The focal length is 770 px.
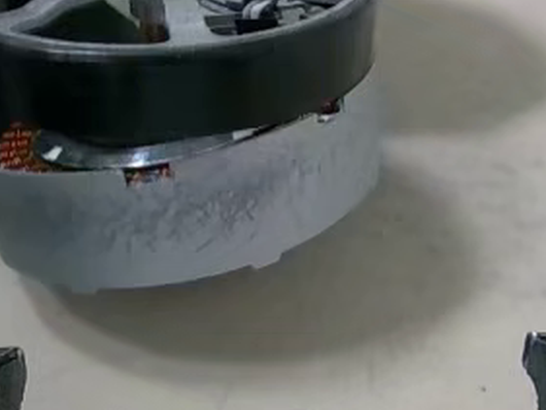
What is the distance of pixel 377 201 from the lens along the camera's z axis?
0.626 ft

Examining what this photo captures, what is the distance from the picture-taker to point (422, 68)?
23.2 centimetres

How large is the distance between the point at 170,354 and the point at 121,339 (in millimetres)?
11

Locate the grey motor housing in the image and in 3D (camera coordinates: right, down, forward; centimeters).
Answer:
(179,218), at (-1.7, 0.3, 13.6)

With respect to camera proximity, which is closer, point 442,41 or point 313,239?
point 313,239

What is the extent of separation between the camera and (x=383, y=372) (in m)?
0.152

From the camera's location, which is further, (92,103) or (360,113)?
(360,113)

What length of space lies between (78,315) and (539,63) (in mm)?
153

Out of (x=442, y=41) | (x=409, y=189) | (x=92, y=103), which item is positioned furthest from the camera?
(x=442, y=41)

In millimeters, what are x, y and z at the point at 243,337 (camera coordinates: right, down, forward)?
(-6, 28, 158)

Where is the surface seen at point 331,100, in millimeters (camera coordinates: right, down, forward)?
(10, -19, 143)

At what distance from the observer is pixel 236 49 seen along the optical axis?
12.7 cm

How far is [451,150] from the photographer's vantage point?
205mm

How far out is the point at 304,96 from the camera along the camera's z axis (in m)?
0.137

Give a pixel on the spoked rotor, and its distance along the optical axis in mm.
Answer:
[158, 12], 142 mm

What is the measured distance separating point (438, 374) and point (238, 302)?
0.143ft

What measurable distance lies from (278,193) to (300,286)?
34mm

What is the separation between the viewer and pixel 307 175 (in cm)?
14.4

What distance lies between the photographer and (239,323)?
0.160 metres
